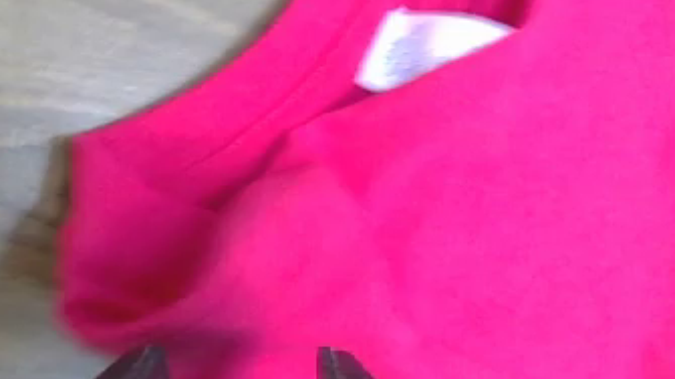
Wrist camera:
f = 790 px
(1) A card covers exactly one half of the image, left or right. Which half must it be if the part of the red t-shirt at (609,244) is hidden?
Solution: right
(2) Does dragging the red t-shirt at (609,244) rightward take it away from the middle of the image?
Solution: yes
